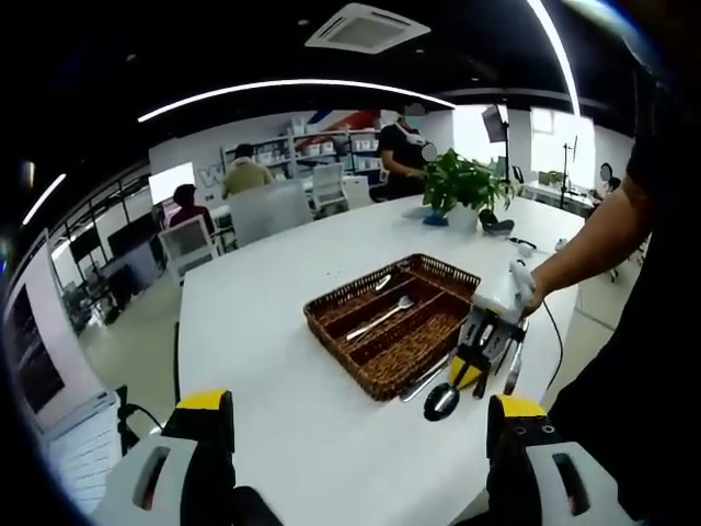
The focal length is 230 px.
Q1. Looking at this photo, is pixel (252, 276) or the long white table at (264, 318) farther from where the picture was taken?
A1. pixel (252, 276)

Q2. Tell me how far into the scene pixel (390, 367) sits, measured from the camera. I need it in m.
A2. 0.371

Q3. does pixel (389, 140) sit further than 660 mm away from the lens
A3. yes

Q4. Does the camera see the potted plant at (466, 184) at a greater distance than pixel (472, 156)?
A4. no

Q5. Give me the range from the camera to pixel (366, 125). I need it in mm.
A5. 5176

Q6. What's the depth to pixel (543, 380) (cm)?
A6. 28.8

